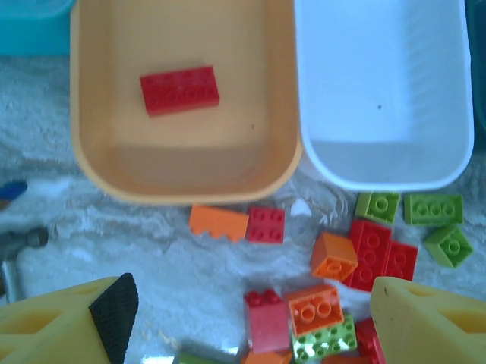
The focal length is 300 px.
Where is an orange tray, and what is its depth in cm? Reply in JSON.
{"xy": [231, 152], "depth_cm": 27.9}
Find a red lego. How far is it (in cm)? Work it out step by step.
Location: (176, 91)
Edge pixels: (143, 96), (216, 84)
Apparent span = sqrt((216 - 143)^2 + (96 - 84)^2) = 74 px
True span: about 6.3 cm
Distance = focal length * true span / apparent span = 300 * 6.3 / 74 = 25.5 cm
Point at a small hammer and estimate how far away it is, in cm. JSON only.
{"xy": [12, 242], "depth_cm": 22.9}
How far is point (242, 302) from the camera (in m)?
0.276
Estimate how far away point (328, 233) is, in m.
0.284
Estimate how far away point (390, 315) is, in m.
0.080
